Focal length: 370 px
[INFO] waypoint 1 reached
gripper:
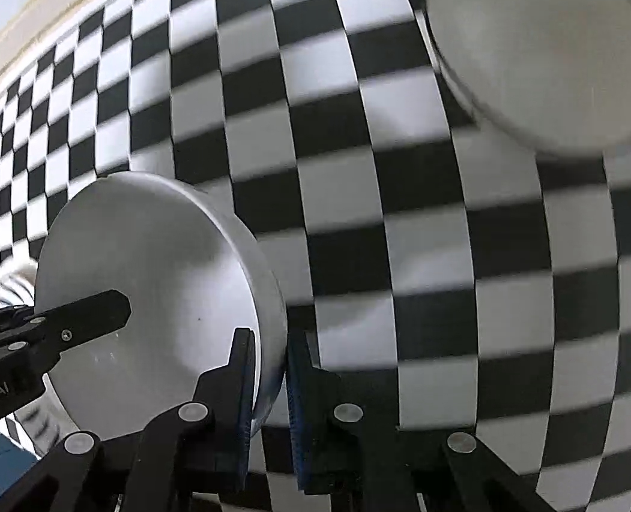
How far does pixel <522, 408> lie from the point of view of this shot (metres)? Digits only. 0.166
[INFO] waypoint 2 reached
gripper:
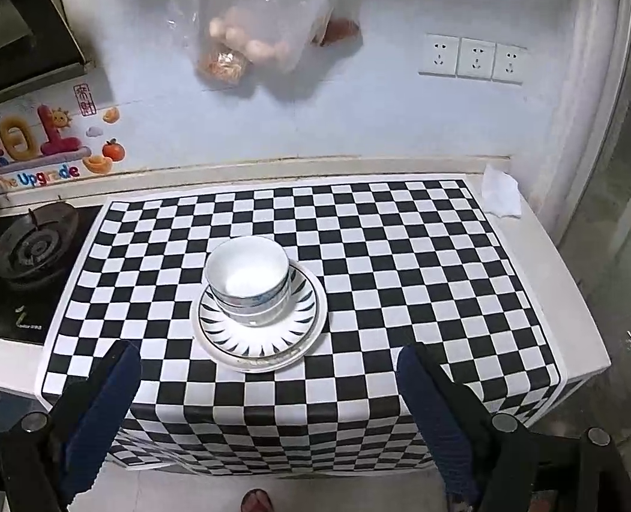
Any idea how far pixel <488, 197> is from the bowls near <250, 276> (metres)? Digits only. 0.570
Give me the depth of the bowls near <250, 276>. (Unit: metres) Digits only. 0.492
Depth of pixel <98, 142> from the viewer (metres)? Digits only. 0.730
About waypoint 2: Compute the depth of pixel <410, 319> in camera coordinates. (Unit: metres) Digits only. 0.569
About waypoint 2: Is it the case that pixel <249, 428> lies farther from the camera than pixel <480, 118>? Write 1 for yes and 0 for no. 0
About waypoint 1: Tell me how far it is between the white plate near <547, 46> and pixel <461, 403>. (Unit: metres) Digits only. 0.200
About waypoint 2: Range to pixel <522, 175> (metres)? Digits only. 0.822
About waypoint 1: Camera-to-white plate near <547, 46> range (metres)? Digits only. 0.153
